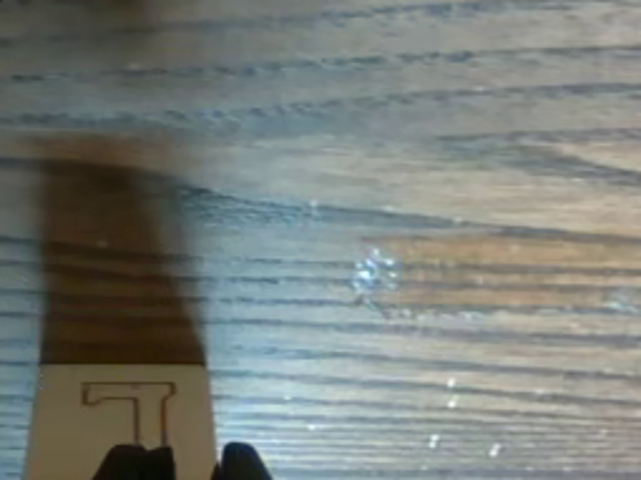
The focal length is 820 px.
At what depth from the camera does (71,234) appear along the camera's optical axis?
12.9 cm

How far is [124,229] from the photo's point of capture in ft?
0.43

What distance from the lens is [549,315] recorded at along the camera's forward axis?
15.5 cm

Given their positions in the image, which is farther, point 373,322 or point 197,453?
point 373,322

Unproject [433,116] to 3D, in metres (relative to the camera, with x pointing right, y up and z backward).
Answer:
(0.017, 0.019, -0.129)

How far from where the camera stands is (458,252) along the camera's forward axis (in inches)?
5.67

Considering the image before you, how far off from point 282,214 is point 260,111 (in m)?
0.02

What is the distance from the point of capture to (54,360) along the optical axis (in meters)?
0.14

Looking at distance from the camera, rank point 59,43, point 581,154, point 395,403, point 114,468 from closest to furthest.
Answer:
point 114,468 → point 59,43 → point 581,154 → point 395,403

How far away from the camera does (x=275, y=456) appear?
164mm

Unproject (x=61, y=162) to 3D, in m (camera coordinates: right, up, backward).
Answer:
(-0.040, 0.012, -0.121)

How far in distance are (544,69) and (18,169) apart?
0.265ft

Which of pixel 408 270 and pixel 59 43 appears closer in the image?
pixel 59 43

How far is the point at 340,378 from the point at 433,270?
0.090 feet

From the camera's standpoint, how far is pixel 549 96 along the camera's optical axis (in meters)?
0.13

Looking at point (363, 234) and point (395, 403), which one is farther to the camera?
point (395, 403)

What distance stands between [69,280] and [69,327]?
0.034ft

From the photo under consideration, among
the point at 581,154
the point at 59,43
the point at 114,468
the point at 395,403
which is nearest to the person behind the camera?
the point at 114,468

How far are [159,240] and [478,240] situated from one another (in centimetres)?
5.3

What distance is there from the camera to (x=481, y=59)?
0.412 feet

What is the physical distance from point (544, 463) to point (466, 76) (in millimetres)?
88

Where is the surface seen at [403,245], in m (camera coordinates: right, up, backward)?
(0.013, -0.001, -0.141)

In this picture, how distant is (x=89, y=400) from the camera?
0.14m
